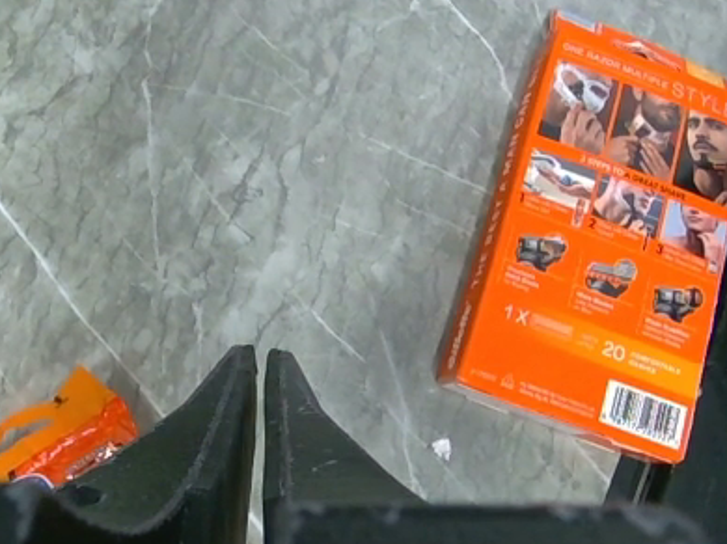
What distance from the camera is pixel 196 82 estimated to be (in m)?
0.33

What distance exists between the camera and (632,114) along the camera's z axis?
0.34 metres

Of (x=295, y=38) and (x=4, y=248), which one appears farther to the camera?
(x=295, y=38)

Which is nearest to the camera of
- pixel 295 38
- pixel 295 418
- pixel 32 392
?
pixel 295 418

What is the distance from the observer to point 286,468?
0.277ft

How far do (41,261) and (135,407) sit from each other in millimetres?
73

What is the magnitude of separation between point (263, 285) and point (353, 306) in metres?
0.04

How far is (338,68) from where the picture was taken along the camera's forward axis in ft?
1.13

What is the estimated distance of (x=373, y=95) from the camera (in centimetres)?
34.5

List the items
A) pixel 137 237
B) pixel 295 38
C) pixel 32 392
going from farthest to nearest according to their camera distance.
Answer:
pixel 295 38 → pixel 137 237 → pixel 32 392

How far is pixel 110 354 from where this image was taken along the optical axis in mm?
293

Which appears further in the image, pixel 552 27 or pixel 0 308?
pixel 552 27

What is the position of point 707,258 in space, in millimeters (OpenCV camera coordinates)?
(148, -6, 331)

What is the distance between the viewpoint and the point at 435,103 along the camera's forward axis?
1.152 feet

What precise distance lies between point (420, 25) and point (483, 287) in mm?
139

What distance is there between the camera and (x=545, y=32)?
37.3 cm

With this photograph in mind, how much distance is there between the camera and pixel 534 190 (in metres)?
0.32

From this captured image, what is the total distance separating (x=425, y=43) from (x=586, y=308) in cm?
14.7

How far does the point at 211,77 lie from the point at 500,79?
139 millimetres

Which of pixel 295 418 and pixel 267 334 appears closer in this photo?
pixel 295 418

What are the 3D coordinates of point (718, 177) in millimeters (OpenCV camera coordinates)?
(158, -42, 342)

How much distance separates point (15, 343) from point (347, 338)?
0.454ft

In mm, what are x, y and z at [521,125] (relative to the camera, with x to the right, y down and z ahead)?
(70, -66, 339)
